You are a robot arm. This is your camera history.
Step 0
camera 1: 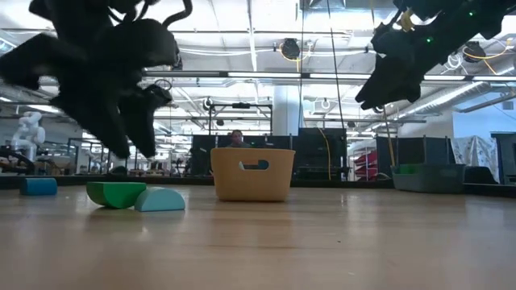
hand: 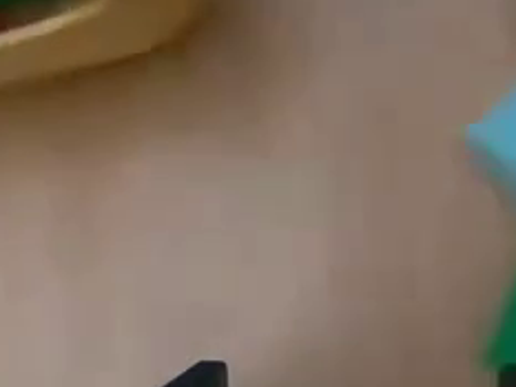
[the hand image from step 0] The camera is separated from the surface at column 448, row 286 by 0.155 metres.
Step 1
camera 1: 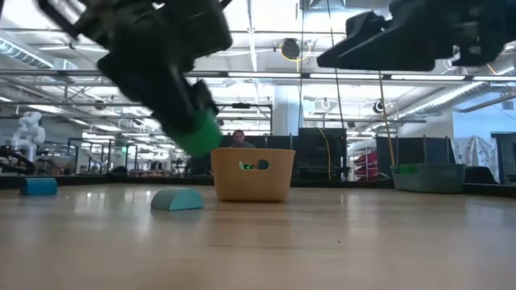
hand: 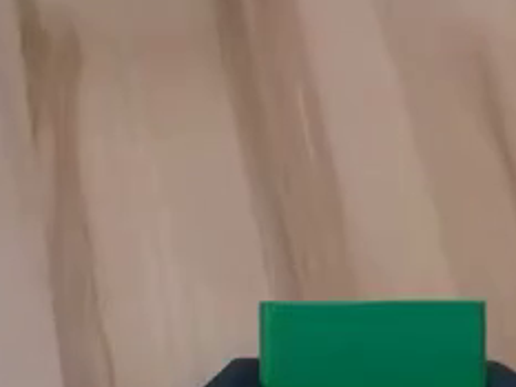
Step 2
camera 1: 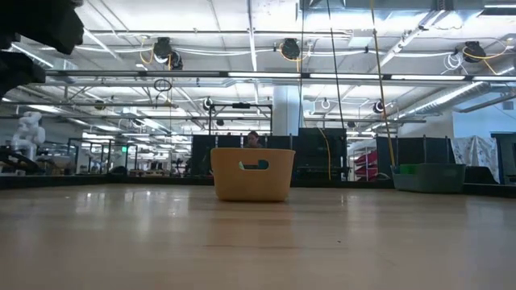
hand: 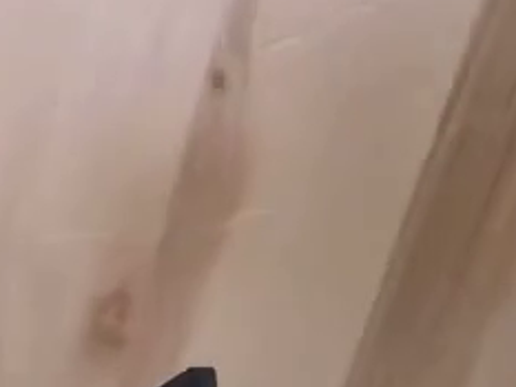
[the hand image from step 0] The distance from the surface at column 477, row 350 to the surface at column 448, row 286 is 0.015 metres.
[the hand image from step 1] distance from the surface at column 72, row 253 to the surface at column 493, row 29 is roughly 0.134 metres
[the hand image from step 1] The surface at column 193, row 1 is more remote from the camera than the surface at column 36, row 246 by 0.035 metres.
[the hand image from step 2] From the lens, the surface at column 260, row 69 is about 0.145 metres away.
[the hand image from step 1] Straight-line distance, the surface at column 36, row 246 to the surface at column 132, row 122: 0.037 metres.
